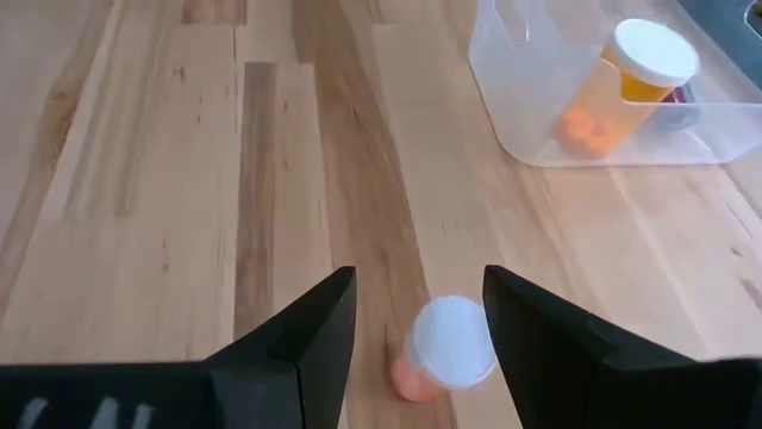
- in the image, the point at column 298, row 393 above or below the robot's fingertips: Below.
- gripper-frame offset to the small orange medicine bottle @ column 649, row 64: 12 cm right, 6 cm up, 10 cm forward.
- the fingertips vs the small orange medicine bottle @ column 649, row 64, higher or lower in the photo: Lower.
